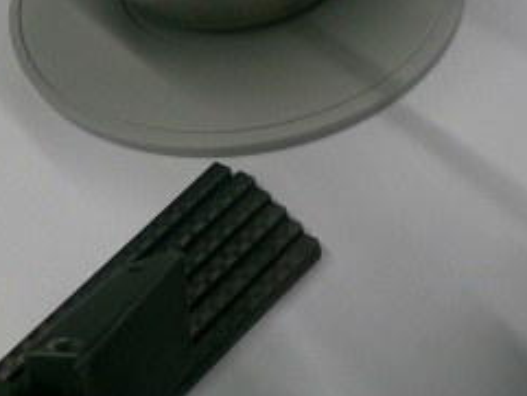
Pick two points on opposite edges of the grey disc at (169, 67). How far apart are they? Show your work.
True size ~ 13.0 cm
Opposite edges: (25, 67), (429, 67)
Apparent size = 429 - 25 = 404 px
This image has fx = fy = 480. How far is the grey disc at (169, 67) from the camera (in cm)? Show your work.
Depth = focal length * true size / apparent size = 480 * 13.0 / 404 = 15.4 cm
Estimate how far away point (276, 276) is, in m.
0.117
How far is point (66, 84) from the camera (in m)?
0.149
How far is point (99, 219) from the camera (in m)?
0.131
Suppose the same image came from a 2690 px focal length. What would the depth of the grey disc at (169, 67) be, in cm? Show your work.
Depth = focal length * true size / apparent size = 2690 * 13.0 / 404 = 86.6 cm
